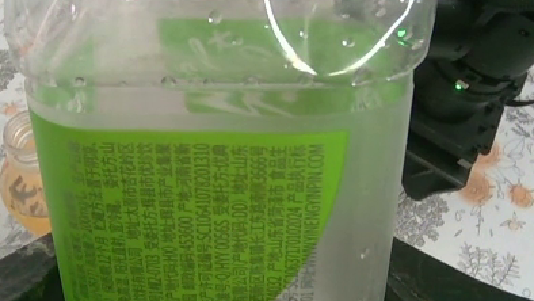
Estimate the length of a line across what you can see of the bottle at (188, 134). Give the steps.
Actual span: about 4.9 cm
Edge pixels: (35, 134), (405, 134)
Span in the image = 405 - 35 = 370 px
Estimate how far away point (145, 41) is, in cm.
6.1
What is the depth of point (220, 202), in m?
0.065
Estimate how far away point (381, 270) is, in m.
0.079
